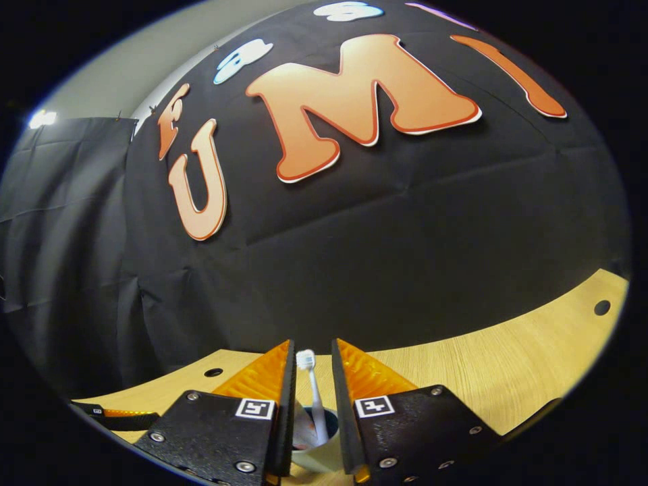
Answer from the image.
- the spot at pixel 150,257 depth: 541 mm.
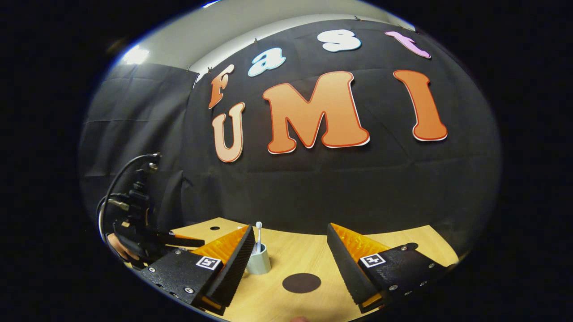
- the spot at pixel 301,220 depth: 539 mm.
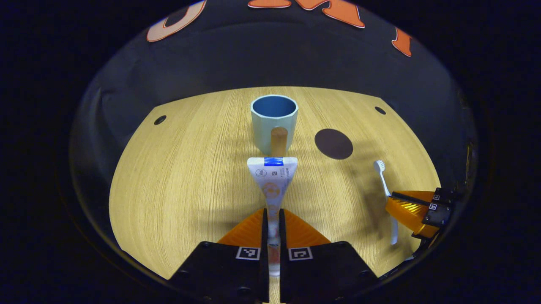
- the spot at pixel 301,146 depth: 304 mm.
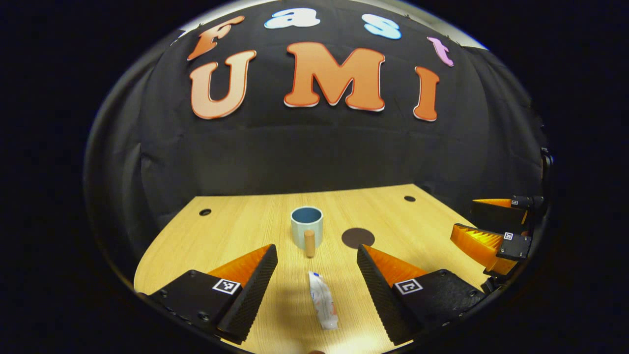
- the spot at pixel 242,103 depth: 491 mm.
